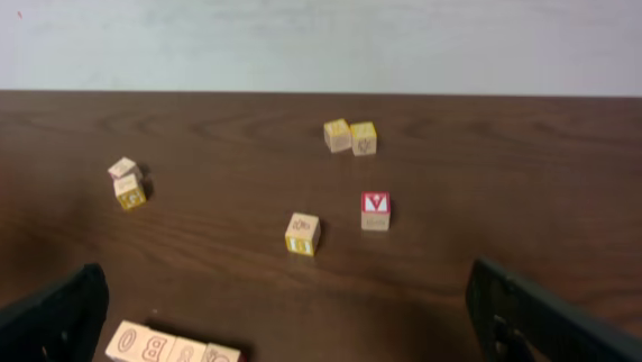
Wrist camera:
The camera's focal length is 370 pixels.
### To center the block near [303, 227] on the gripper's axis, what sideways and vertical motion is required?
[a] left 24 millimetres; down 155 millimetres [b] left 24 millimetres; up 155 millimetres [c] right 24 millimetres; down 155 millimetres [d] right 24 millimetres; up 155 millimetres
c

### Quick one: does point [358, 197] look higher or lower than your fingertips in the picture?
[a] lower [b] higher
b

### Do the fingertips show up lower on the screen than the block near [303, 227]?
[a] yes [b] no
a

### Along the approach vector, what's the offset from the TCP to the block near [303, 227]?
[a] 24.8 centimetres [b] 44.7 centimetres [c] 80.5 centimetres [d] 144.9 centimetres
a

